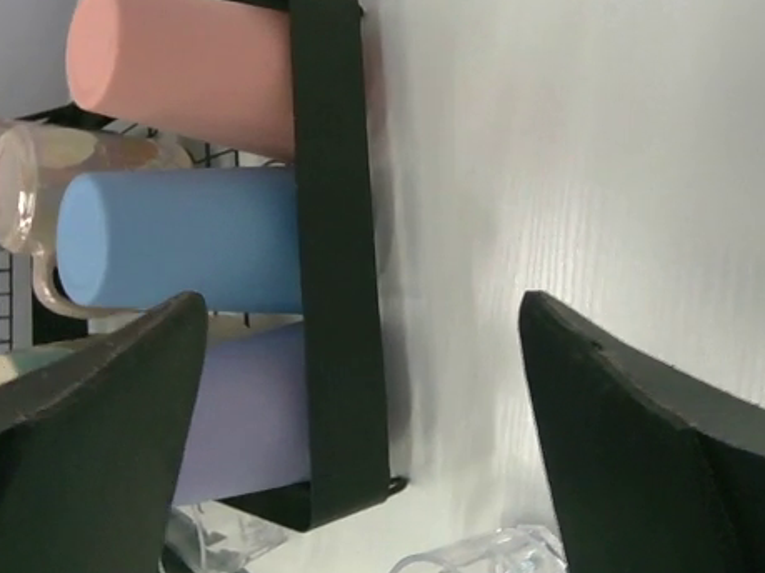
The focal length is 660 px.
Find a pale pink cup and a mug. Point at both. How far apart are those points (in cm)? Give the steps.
Pale pink cup: pixel (175, 62), depth ≈ 29.5 cm
Mug: pixel (142, 237), depth ≈ 28.4 cm
Offset across the image ≈ 8.0 cm
Depth offset = 29.5 - 28.4 = 1.1 cm
Total distance = √(offset across the image² + depth offset²) = √(8.0² + 1.1²) = 8.1 cm
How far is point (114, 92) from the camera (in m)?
0.29
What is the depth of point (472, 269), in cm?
33.1
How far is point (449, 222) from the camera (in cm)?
34.3
